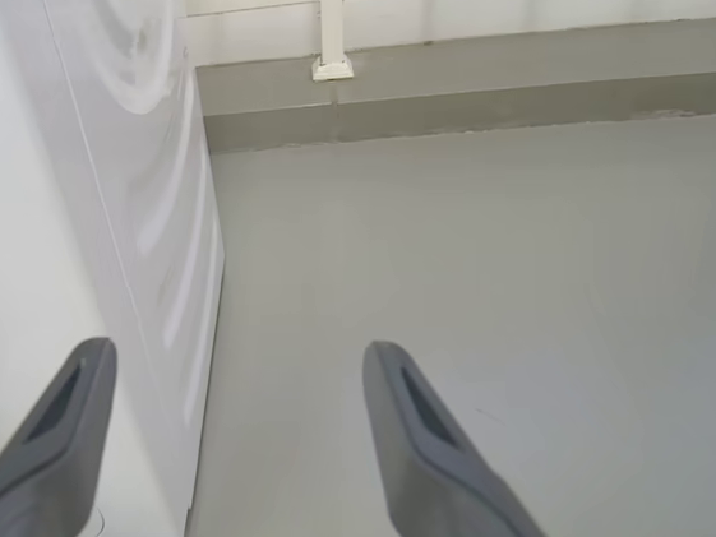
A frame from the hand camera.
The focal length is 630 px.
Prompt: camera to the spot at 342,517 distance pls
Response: 53.6 cm

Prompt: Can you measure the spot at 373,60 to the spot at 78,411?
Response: 115.2 cm

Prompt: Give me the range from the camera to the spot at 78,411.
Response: 8.0 cm

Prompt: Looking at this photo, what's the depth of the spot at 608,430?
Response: 61.3 cm

